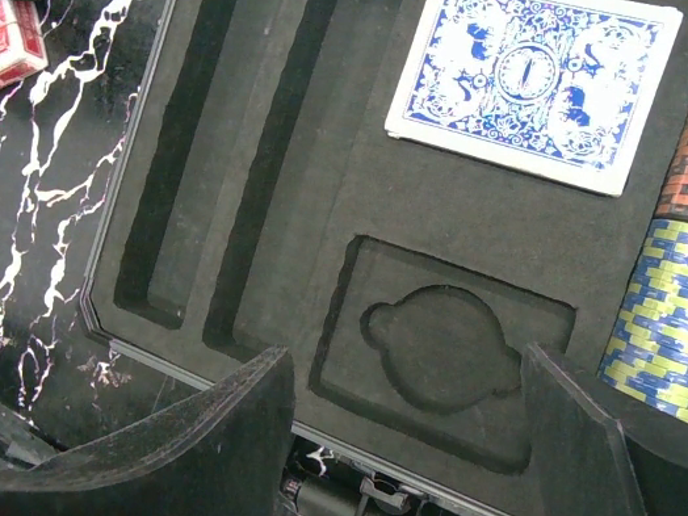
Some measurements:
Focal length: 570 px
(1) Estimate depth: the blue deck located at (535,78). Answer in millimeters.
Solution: 198
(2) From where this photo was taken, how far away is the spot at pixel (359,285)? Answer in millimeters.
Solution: 237
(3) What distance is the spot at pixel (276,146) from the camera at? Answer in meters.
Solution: 0.26
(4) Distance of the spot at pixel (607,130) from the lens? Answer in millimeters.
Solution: 187
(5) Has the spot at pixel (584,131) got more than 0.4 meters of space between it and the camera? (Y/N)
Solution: N
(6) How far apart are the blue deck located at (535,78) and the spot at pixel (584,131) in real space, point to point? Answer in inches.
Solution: 1
